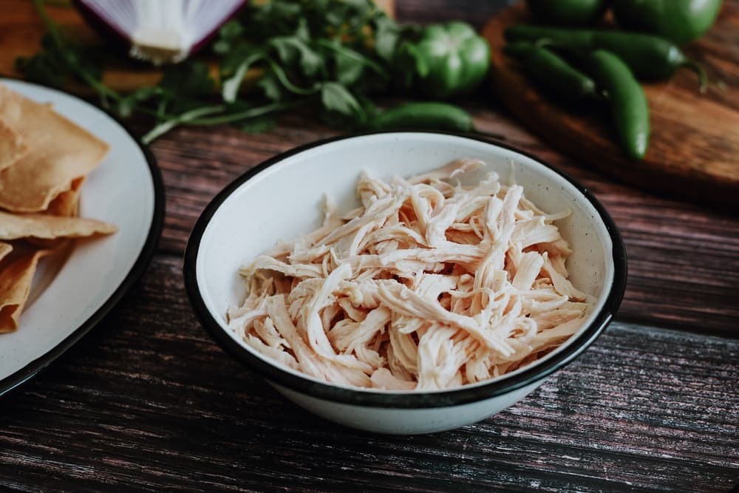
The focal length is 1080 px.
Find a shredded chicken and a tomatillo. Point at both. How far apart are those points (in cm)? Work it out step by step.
Shredded chicken: at (416, 287), depth ≈ 36.6 cm
Tomatillo: at (451, 59), depth ≈ 52.9 cm
Difference across the image ≈ 10.9 cm
Depth difference = 52.9 − 36.6 = 16.3 cm
Distance = √(difference across the image² + depth difference²) = √(10.9² + 16.3²) = 19.6 cm
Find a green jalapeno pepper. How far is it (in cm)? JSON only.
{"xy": [620, 43], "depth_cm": 53.2}
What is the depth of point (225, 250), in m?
0.386
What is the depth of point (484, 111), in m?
0.548
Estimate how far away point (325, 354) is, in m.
0.354
